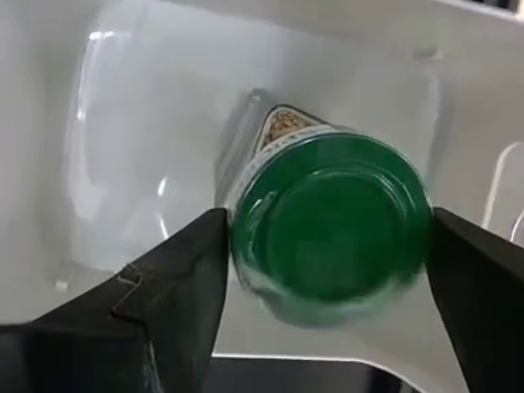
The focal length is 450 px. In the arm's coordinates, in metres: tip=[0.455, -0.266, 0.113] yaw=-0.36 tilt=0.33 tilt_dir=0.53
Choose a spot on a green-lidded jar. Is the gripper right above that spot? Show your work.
Green-lidded jar: at (328, 205)
Where the gripper would land: (337, 229)
Gap right in the image ≈ -0.005 m
Gap up in the image ≈ 0.008 m
Image right, in the arm's axes = (cos(yaw), sin(yaw)) = (cos(-0.36), sin(-0.36)) = (0.936, -0.352)
Image up, in the arm's axes = (-sin(yaw), cos(yaw)) = (0.352, 0.936)
Move = gap right * image right + gap up * image up = -0.005 * (0.936, -0.352) + 0.008 * (0.352, 0.936) = (-0.002, 0.009) m
Target = tip + move = (0.455, -0.266) + (-0.002, 0.009) = (0.453, -0.257) m
Length of the move = sqrt((-0.002)^2 + 0.009^2) = 0.009 m
Lined up (within 0.02 m)? 0.009 < 0.02, so yes
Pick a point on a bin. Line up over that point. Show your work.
Bin: at (132, 17)
Where the gripper would land: (337, 229)
Gap right in the image ≈ -0.059 m
Gap up in the image ≈ 0.066 m
Image right, in the arm's axes = (cos(yaw), sin(yaw)) = (cos(-0.36), sin(-0.36)) = (0.936, -0.352)
Image up, in the arm's axes = (-sin(yaw), cos(yaw)) = (0.352, 0.936)
Move = gap right * image right + gap up * image up = -0.059 * (0.936, -0.352) + 0.066 * (0.352, 0.936) = (-0.032, 0.083) m
Target = tip + move = (0.455, -0.266) + (-0.032, 0.083) = (0.423, -0.183) m
Length of the move = sqrt((-0.032)^2 + 0.083^2) = 0.089 m
Already lined up (within 0.02 m)? 0.089 >= 0.02, so no
